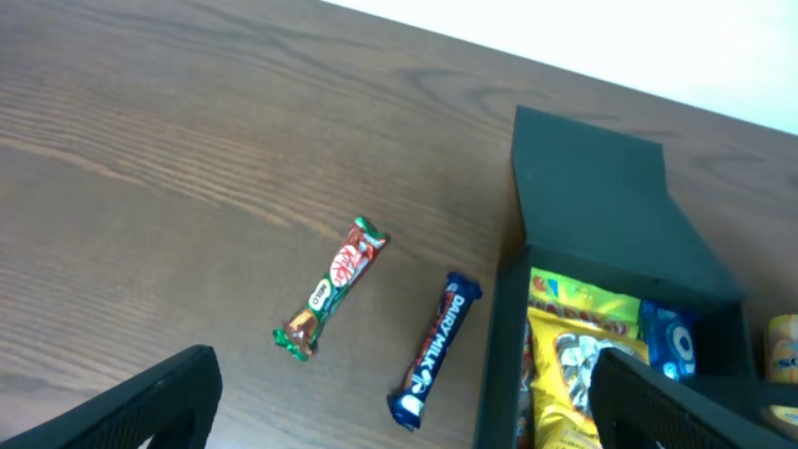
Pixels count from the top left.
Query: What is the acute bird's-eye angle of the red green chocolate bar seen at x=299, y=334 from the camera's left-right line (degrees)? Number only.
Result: 60
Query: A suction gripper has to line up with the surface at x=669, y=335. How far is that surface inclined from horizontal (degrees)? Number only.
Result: 14
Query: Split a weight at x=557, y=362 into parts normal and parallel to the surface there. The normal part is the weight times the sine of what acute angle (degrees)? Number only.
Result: 82
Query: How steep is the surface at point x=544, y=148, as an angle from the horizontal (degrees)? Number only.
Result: 0
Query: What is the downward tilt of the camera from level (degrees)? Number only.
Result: 63
